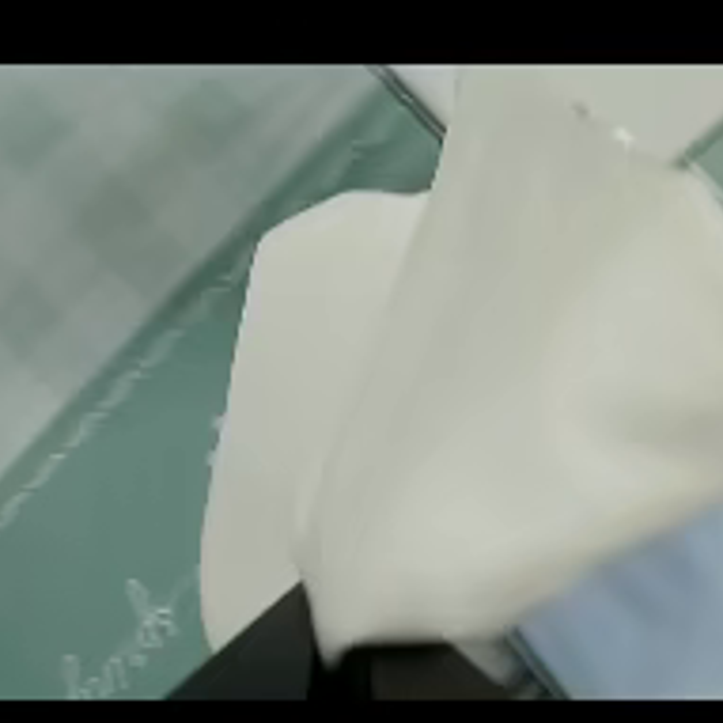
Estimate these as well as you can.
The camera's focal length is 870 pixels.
Question: Let me know the depth of the point at (28, 327). Answer in inches. Digits only.
Answer: 21.9

Question: Not the pixel distance, the real one: how far is the point at (387, 187) from the point at (77, 255)? Answer in inches. Digits only.
Answer: 7.9

Question: Depth of the point at (32, 134) from the viewer? Answer in inches. Digits only.
Answer: 22.1

Question: I need to know: is the point at (168, 380) over 40 in from the camera? Yes or no?
Answer: no

